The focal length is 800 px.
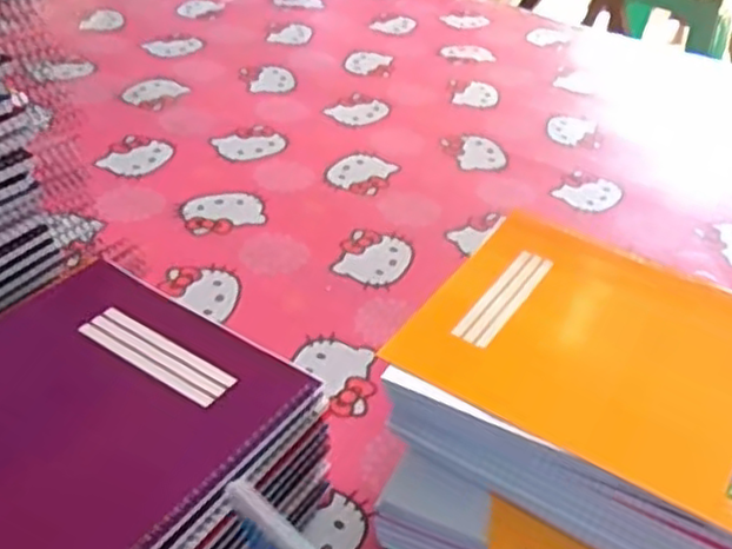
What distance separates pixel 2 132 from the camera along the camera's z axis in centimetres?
54.3

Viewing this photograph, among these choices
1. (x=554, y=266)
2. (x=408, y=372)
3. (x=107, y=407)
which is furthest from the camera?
(x=107, y=407)

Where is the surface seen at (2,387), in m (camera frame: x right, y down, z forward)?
(-0.251, 0.077, 0.601)

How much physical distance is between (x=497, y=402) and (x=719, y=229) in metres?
0.467

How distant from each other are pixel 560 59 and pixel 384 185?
454mm

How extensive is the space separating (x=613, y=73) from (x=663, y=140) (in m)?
0.208

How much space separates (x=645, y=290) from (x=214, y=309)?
0.371 m

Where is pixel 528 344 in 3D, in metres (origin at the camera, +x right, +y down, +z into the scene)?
(0.111, 0.047, 0.532)

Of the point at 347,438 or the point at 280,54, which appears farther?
the point at 280,54

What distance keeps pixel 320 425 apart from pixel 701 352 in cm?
26.2

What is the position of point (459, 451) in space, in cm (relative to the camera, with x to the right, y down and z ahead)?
(6.0, 11.1, 50.4)

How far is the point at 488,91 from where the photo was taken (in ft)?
3.515

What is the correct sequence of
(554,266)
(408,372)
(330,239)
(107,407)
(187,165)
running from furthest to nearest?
(187,165)
(330,239)
(107,407)
(554,266)
(408,372)

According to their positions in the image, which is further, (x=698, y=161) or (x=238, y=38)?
(x=238, y=38)

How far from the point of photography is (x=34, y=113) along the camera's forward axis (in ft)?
1.820

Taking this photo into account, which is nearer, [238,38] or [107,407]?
[107,407]

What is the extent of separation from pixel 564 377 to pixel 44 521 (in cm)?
45.1

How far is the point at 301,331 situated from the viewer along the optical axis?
704 mm

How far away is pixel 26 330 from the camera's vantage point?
583mm

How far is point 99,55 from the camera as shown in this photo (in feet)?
3.637

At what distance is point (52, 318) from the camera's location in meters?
0.591

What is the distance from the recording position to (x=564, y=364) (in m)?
0.521

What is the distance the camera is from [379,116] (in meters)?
1.013
